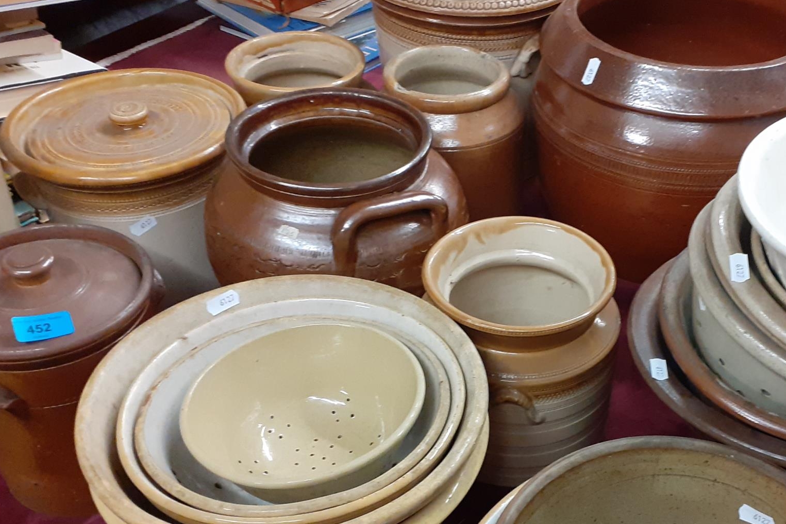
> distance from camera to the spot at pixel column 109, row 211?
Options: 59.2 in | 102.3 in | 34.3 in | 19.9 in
34.3 in
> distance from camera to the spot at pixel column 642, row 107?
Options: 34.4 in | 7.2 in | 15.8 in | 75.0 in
34.4 in
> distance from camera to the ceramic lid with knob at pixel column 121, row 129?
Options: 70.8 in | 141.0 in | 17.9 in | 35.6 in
35.6 in
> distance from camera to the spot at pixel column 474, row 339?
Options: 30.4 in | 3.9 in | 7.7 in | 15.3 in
30.4 in
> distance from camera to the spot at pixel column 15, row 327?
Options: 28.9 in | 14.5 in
28.9 in
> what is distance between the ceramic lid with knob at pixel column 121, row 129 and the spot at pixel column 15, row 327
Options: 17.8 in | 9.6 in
9.6 in
